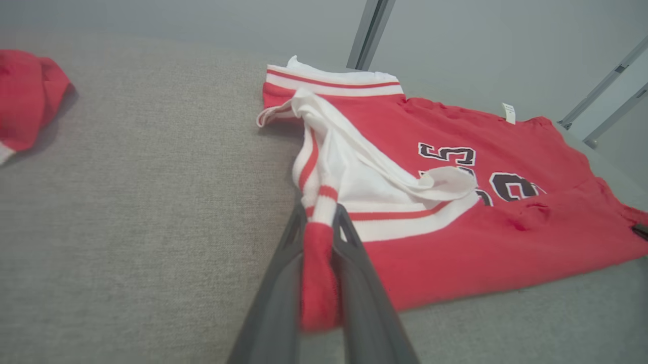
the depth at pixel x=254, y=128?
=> 19.8 cm
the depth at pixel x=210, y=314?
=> 11.3 cm
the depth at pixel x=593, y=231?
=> 21.3 cm
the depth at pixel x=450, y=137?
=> 25.6 cm
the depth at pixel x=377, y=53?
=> 65.7 cm
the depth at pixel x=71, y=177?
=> 13.2 cm
